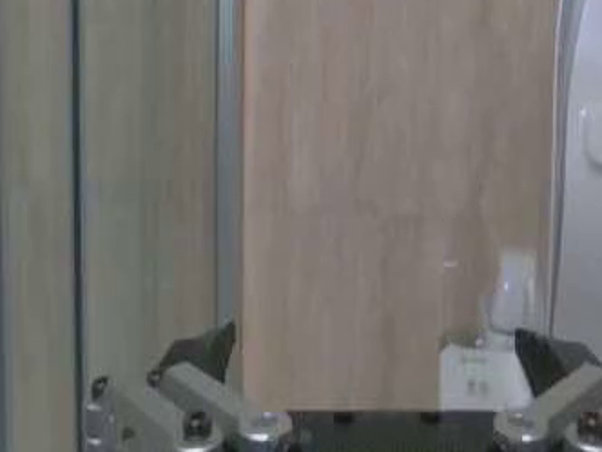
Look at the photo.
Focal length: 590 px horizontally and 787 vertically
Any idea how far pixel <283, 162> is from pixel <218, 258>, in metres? 0.146
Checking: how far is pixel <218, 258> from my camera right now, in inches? 35.5
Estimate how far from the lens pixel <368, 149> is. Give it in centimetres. 85.4
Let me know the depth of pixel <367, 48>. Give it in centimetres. 84.5
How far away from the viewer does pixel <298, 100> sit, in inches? 34.2
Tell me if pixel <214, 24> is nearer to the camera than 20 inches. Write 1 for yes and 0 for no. 0
